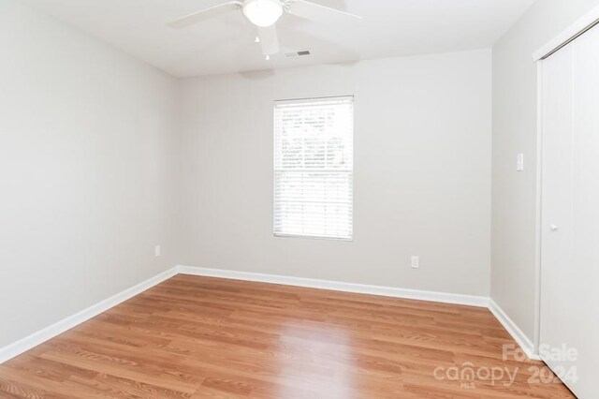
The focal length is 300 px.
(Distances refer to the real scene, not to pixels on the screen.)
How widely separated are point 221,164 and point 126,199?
3.73 feet

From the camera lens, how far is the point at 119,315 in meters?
2.83

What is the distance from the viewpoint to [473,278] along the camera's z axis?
3.09 meters

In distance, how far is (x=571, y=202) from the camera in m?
1.80

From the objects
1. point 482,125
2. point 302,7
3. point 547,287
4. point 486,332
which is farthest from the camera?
point 482,125

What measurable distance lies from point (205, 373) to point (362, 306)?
5.40 ft

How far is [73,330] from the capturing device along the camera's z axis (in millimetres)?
2541

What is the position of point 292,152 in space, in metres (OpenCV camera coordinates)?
(-0.08, -0.57, 3.57)

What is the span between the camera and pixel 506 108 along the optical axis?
2.62 meters

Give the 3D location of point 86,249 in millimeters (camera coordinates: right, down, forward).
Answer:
(-1961, 461, 2746)

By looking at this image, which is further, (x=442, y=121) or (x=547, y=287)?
(x=442, y=121)

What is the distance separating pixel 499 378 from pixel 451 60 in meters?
2.82

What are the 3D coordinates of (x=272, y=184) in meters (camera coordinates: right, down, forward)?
(-0.32, -0.18, 3.63)

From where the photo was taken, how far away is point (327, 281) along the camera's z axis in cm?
350

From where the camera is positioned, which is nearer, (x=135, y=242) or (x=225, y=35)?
(x=225, y=35)

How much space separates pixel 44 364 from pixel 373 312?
8.65ft

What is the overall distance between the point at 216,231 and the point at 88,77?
2.09 meters

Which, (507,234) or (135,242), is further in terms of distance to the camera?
(135,242)

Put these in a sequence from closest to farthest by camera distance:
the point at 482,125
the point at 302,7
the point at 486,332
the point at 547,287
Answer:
the point at 302,7
the point at 547,287
the point at 486,332
the point at 482,125

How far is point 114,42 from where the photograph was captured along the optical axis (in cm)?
289

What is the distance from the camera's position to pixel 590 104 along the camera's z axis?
1.65 m

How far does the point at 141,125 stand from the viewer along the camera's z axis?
132 inches

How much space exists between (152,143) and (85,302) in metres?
1.80
